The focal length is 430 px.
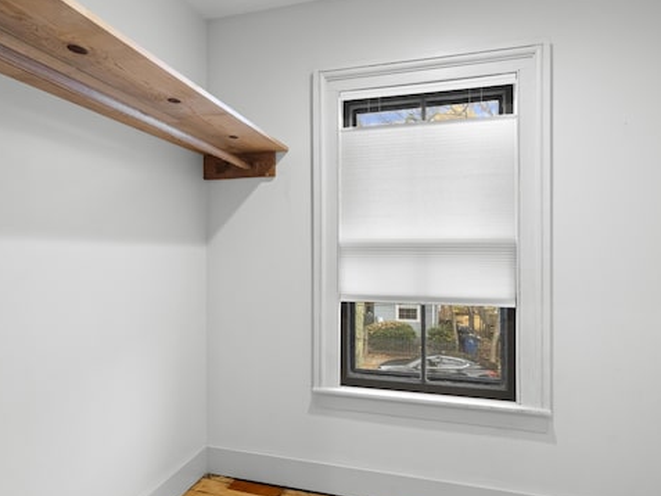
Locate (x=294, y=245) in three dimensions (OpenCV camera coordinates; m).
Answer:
(-0.19, -0.01, 2.34)

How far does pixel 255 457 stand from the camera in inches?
93.2

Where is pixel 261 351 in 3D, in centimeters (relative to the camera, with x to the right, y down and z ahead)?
(-38, 57, 239)

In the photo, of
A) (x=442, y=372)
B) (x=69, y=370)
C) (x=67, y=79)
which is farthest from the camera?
(x=442, y=372)

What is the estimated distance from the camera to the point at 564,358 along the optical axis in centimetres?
194

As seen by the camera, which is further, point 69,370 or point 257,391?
point 257,391

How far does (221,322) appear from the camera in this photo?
246cm

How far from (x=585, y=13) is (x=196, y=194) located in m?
2.07

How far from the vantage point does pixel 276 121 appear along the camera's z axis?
7.81ft

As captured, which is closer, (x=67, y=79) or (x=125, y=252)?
(x=67, y=79)

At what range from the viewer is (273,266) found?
93.6 inches

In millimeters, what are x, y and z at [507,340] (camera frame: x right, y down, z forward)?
(878, 457, 2126)

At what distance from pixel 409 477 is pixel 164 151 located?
2010mm

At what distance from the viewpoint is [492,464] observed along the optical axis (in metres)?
2.02

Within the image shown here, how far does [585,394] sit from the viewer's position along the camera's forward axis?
1.91 meters

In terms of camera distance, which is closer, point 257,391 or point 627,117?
point 627,117

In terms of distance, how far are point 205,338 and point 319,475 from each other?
97 centimetres

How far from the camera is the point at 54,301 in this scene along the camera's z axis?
5.02ft

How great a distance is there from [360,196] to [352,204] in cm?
6

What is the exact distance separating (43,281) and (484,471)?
203cm

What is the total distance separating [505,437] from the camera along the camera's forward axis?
2.01 meters

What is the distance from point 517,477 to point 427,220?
4.18ft

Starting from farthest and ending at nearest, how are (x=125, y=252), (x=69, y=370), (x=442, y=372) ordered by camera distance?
(x=442, y=372)
(x=125, y=252)
(x=69, y=370)
